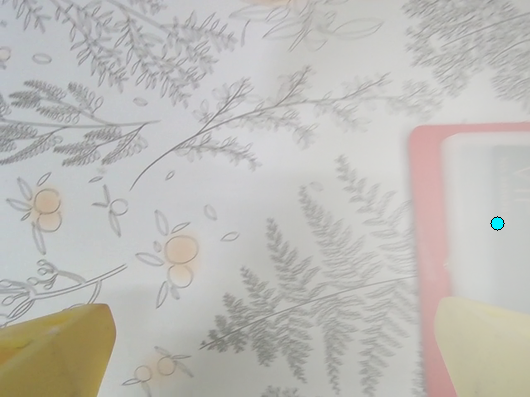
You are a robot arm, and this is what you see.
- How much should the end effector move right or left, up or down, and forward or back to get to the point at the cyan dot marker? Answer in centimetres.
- It's 8.3 centimetres right, 1.2 centimetres up and 3.3 centimetres forward.
